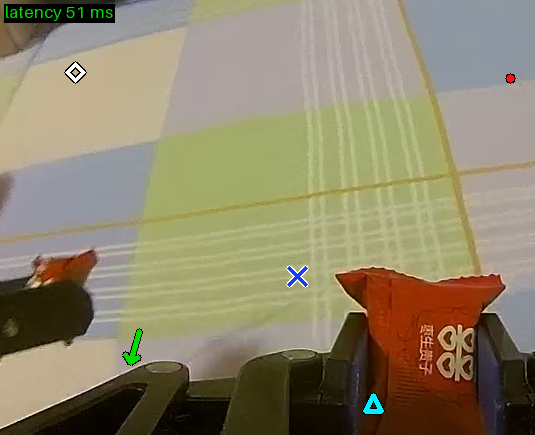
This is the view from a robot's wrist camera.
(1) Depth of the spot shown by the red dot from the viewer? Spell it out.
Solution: Thirty-four centimetres.
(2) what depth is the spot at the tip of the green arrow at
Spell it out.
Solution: Twenty-nine centimetres.
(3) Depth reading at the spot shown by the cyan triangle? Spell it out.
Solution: Thirteen centimetres.
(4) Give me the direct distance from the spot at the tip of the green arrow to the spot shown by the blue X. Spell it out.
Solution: Nine centimetres.
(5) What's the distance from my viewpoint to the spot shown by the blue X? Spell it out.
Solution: Twenty-nine centimetres.
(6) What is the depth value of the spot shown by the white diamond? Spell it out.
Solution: Fifty centimetres.
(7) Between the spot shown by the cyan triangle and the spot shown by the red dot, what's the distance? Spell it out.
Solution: Twenty-eight centimetres.
